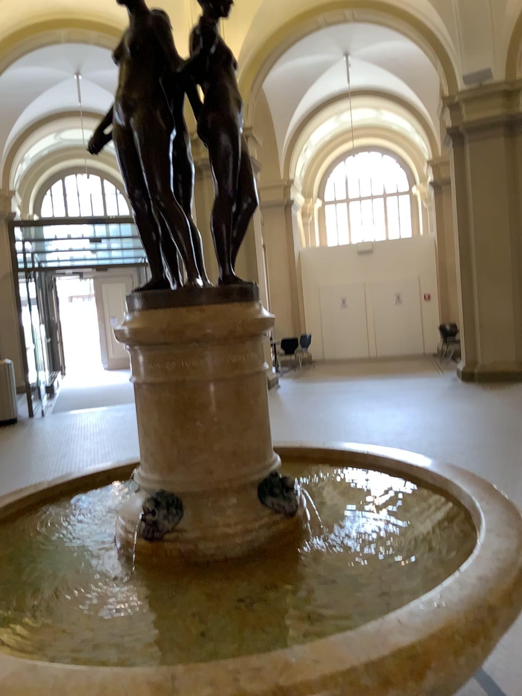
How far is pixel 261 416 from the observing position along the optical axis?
1.88 meters

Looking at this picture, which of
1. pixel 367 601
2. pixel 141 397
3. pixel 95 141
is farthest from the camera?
pixel 95 141

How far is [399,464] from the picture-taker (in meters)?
2.41

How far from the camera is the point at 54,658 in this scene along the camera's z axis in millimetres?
1217

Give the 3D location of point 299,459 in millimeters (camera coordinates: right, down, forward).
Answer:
(168, 516, 2627)

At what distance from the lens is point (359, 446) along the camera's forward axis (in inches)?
104

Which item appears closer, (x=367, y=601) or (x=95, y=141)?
(x=367, y=601)

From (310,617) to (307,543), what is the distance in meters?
0.37

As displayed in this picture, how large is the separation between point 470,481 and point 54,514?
5.16ft

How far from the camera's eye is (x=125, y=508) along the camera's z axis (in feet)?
6.21

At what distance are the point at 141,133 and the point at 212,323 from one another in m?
0.61

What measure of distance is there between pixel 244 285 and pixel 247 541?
2.57 ft

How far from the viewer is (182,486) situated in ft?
5.79

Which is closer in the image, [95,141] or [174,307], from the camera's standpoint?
[174,307]

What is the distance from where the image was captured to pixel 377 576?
5.54 ft

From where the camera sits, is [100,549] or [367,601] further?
[100,549]

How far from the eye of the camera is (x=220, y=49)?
1794mm

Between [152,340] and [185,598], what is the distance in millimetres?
744

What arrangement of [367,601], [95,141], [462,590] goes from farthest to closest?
[95,141]
[367,601]
[462,590]

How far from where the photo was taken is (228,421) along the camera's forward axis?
177 centimetres

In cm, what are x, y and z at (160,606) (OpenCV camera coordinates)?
(-28, 71, 157)

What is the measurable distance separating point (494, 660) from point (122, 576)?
148 centimetres

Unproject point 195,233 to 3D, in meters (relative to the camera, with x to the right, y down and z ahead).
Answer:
(-0.21, -0.35, 1.82)
